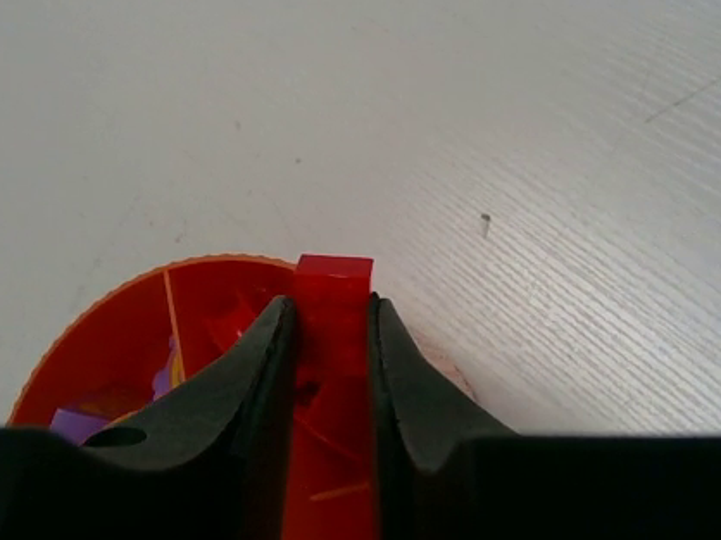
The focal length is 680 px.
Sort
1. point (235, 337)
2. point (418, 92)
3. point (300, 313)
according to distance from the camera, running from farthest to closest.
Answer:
1. point (418, 92)
2. point (235, 337)
3. point (300, 313)

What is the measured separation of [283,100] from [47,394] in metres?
0.166

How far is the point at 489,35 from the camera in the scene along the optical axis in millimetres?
288

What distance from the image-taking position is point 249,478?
7.5 centimetres

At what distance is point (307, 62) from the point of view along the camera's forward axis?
31.2 cm

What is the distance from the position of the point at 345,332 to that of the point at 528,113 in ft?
0.557

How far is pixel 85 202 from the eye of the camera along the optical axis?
0.334 m

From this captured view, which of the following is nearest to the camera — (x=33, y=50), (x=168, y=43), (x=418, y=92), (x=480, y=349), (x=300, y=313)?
(x=300, y=313)

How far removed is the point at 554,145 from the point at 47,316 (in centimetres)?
24.8

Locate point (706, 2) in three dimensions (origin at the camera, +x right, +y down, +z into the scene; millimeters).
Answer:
(139, -107, 264)

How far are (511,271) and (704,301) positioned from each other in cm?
7.0

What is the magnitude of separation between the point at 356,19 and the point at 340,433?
0.217m

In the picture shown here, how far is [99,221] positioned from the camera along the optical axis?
0.330 metres

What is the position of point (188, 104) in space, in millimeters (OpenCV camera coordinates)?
(-84, -81, 327)

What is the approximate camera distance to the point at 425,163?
0.286 meters

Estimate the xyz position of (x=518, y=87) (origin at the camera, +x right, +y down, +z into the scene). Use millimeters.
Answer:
(66, -77, 280)

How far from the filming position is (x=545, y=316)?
0.261 metres

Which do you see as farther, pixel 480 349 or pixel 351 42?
pixel 351 42

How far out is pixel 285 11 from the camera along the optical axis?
0.320 m

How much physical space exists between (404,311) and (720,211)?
0.412ft

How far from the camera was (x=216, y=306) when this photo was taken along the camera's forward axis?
0.680 ft

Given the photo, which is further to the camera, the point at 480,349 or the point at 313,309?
the point at 480,349
